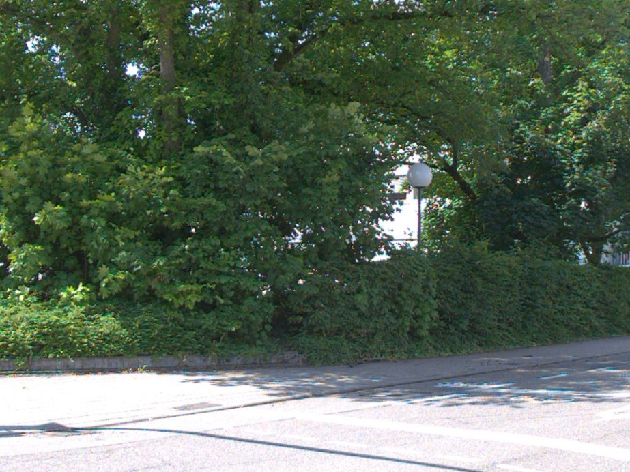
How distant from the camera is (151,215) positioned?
63.6 feet

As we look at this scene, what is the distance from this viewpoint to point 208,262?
1877 centimetres

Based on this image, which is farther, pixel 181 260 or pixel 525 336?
pixel 525 336

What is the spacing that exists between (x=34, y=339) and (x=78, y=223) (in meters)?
2.81

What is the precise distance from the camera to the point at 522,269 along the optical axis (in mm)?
26414

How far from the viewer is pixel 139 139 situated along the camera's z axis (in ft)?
75.7

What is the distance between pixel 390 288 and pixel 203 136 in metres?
4.71

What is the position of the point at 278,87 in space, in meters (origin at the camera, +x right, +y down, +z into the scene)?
(-0.72, -2.79, 21.86)

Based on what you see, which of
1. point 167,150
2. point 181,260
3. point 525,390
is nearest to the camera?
point 525,390

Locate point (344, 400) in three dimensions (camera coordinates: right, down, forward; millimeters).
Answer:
(388, 2103, 14727)

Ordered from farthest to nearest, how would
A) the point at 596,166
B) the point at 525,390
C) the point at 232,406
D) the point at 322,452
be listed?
the point at 596,166
the point at 525,390
the point at 232,406
the point at 322,452

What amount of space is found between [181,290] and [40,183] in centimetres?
294

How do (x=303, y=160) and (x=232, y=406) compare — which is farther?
(x=303, y=160)

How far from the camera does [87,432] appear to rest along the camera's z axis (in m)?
11.9

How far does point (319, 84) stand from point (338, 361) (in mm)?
6000

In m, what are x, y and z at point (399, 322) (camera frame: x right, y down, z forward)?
(1.69, 1.66, 22.10)

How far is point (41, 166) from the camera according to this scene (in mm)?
17942

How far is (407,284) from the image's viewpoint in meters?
21.8

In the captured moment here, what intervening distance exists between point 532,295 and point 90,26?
1230 cm

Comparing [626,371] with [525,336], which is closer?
[626,371]

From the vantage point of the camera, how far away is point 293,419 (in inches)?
495

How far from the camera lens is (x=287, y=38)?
69.6ft

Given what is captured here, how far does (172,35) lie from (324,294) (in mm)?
5273
